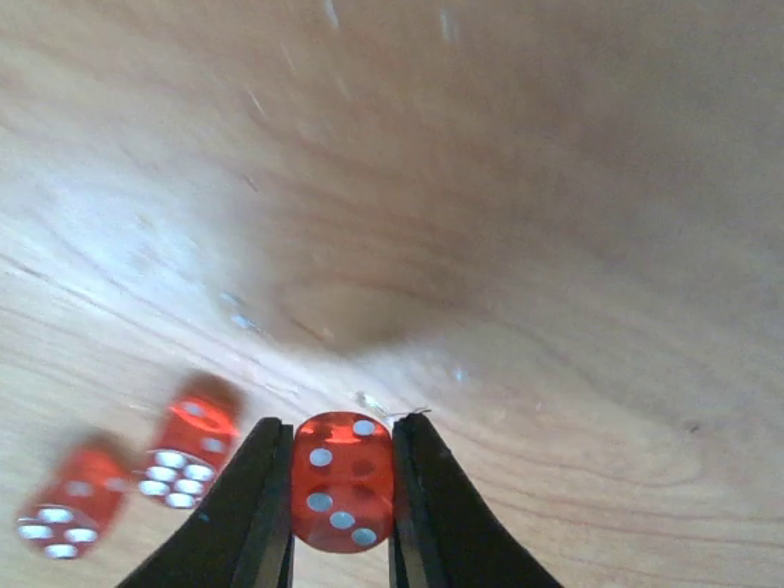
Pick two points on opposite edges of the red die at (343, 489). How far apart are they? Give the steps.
Real size: about 2.1 cm
Edges: (343, 412), (343, 552)
Size in the image = 552 - 412 = 140 px
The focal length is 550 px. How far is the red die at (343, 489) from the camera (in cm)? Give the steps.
Distance = focal length * real size / size in the image = 550 * 2.1 / 140 = 8.2 cm
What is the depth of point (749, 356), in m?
0.112
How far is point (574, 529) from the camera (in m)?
0.130
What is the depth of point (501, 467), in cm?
12.4
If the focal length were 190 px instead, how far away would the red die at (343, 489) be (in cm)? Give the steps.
Distance = focal length * real size / size in the image = 190 * 2.1 / 140 = 2.9 cm
